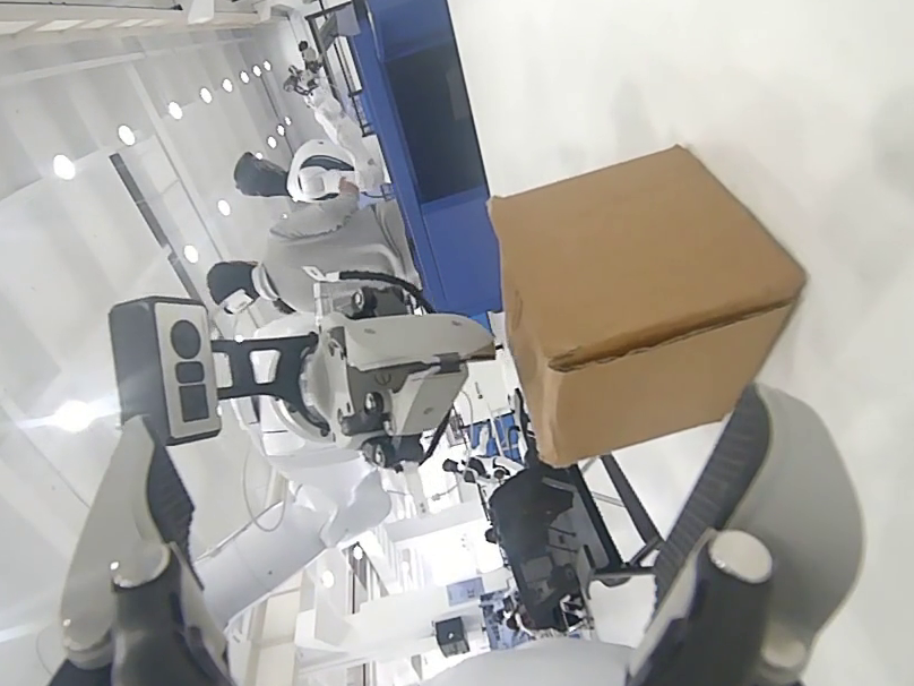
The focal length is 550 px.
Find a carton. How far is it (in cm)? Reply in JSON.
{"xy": [649, 296], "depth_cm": 16.9}
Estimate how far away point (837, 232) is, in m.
0.145
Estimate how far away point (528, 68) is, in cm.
37.3
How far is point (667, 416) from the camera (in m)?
0.204
